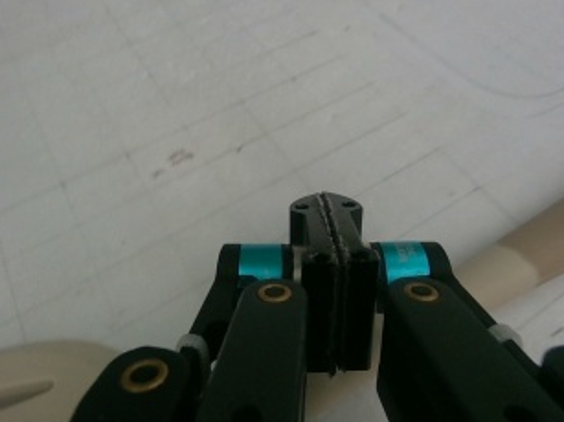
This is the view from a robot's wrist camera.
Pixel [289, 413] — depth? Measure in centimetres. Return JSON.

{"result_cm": 4.5}

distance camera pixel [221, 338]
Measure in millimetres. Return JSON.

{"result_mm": 74}

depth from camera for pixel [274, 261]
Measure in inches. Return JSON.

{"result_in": 3.3}

